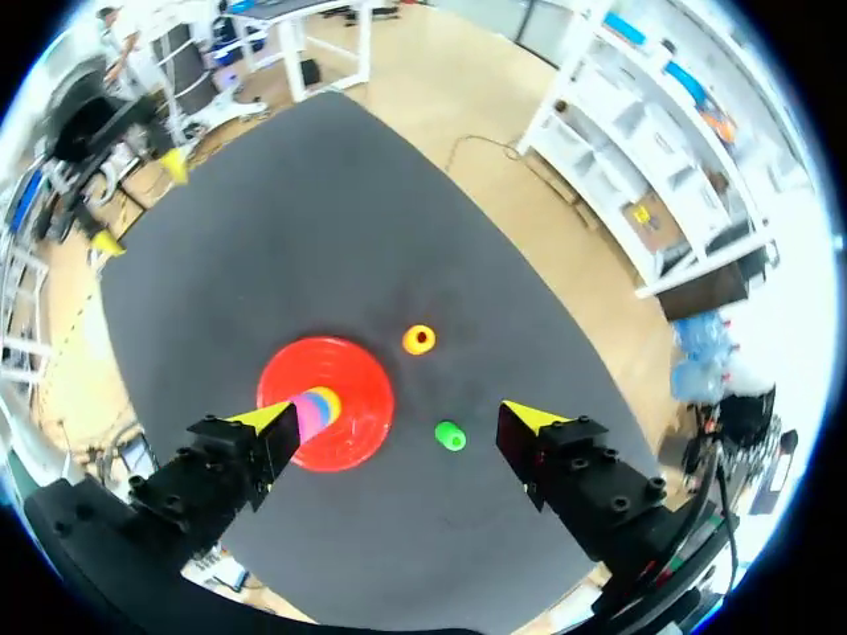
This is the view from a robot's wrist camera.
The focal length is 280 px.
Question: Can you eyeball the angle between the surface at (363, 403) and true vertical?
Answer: 88°

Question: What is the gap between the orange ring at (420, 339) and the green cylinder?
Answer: 3.5 inches

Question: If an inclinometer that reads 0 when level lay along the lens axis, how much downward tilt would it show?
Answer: 76°

